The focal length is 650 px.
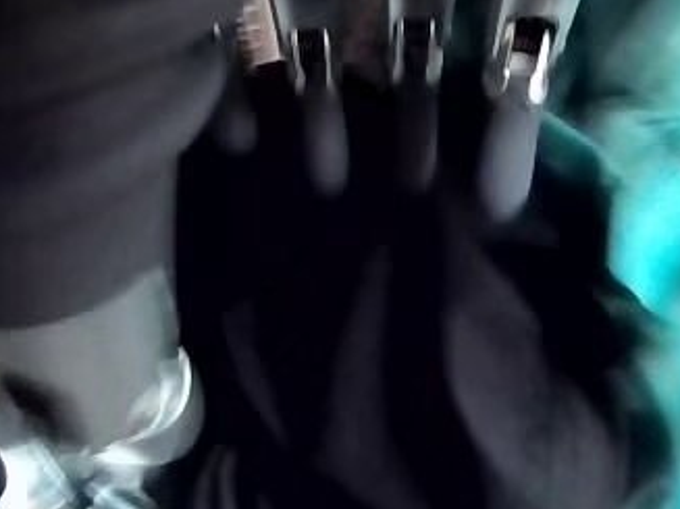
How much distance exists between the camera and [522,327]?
7.6 centimetres

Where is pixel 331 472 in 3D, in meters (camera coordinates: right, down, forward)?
(-0.001, 0.023, 0.070)

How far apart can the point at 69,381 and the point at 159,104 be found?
0.022 m

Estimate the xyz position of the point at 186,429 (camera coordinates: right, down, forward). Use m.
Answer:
(-0.016, 0.018, 0.068)

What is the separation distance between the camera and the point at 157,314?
0.171 feet

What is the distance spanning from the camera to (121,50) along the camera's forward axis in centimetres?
6.4

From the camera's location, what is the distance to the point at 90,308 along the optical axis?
4.7 cm

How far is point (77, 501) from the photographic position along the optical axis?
6.7 cm

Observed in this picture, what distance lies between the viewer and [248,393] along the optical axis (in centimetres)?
7.2

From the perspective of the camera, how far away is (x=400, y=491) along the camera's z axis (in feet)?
0.227

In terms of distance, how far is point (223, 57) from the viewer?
0.147 feet

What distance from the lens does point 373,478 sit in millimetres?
69

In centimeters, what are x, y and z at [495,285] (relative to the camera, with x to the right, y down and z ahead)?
(1.8, 0.4, 7.5)
